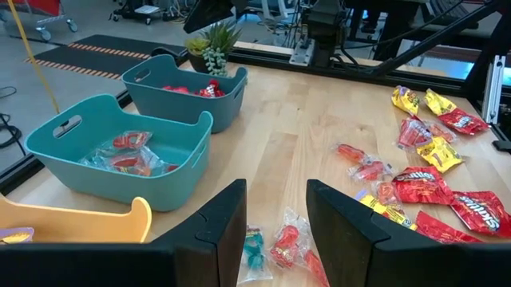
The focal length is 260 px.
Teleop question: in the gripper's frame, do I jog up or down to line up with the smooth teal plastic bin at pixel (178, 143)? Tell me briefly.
You'd move down.
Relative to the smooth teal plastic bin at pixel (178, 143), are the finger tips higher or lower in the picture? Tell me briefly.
The finger tips are lower in the picture.
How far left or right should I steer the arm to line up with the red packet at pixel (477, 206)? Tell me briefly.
About 283 millimeters to the right.
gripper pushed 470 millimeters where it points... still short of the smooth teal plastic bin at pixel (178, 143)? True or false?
false
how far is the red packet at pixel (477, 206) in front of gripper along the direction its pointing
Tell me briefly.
Something like 197 millimeters.
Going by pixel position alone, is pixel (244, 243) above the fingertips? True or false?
False.
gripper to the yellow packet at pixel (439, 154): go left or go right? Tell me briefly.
The answer is right.
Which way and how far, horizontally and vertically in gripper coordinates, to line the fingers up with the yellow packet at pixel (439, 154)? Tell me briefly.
You'd move 285 millimeters to the right and 100 millimeters down.
